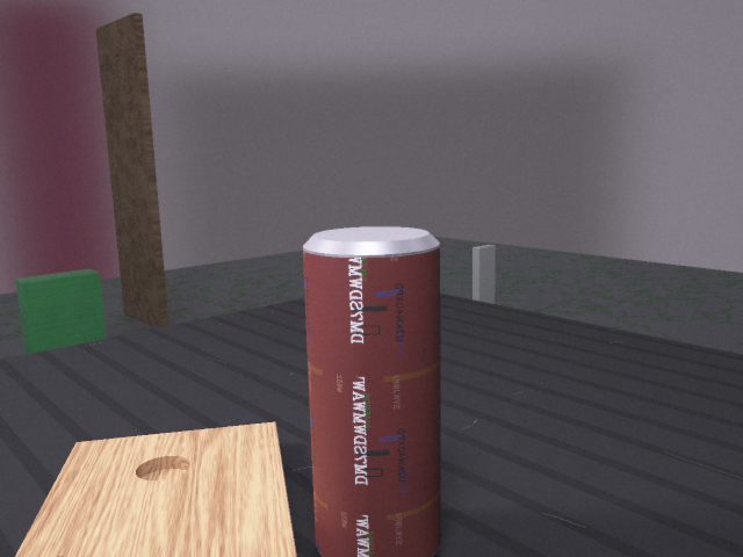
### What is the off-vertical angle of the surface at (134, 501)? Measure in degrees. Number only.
90

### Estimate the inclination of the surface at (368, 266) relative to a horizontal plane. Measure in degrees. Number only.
90

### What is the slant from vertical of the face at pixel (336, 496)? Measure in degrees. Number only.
0

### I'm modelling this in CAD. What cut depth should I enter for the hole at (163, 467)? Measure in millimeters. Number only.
7

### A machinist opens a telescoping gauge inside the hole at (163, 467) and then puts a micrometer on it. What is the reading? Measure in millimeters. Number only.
26

